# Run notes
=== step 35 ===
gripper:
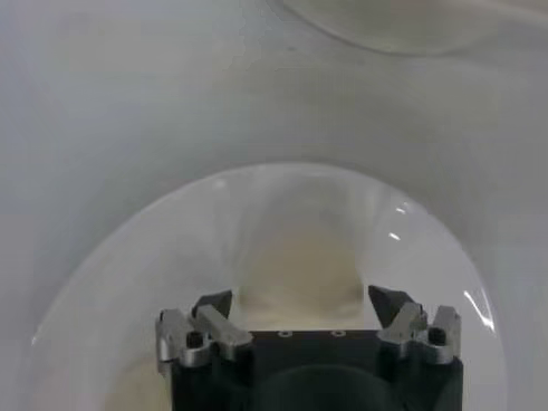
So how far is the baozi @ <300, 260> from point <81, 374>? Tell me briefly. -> About 15 centimetres, straight-line.
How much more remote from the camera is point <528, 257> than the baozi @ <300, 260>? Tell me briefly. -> by 4 centimetres
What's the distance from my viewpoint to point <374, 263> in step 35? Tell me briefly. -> I'd estimate 25 centimetres.
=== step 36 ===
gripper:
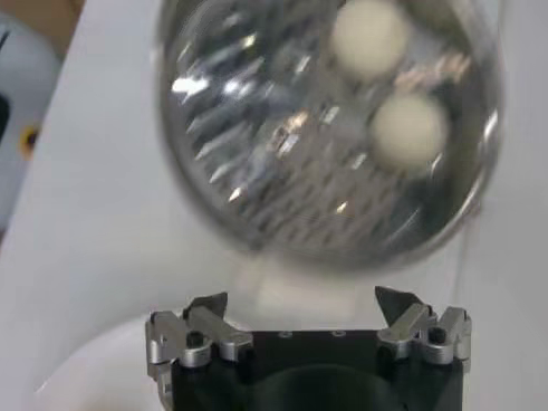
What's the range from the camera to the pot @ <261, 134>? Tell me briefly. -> Estimated at 34 centimetres.
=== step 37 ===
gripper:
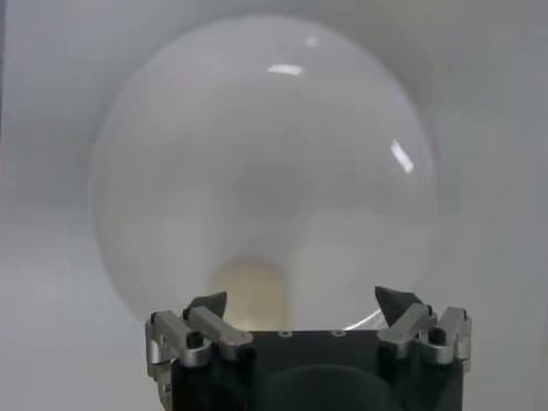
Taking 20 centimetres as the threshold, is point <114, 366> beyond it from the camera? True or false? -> true
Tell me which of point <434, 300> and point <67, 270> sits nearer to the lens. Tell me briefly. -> Looks like point <67, 270>.
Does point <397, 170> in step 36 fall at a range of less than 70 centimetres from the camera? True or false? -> true
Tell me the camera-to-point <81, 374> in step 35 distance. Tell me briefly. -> Maybe 21 centimetres.
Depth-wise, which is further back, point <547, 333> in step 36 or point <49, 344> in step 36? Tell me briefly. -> Point <547, 333> in step 36 lies farther out.
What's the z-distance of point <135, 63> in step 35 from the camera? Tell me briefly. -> I'd say 23 centimetres.
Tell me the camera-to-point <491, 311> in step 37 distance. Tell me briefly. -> Maybe 41 centimetres.
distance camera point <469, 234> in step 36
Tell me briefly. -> The camera is 55 centimetres from point <469, 234> in step 36.
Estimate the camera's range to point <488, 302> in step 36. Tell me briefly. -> It's roughly 55 centimetres from the lens.
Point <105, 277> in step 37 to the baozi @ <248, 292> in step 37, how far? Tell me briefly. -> It comes to 13 centimetres.
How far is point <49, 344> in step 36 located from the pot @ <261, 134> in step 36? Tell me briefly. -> Roughly 33 centimetres.
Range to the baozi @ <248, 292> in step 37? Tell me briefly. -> That's 34 centimetres.
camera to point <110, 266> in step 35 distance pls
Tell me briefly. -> Maybe 21 centimetres.
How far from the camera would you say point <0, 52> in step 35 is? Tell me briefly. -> 22 centimetres, roughly.
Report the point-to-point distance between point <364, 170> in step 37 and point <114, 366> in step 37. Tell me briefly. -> The distance is about 30 centimetres.
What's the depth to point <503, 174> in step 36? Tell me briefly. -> It's roughly 58 centimetres from the lens.
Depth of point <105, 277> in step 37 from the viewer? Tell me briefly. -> It's roughly 33 centimetres from the lens.
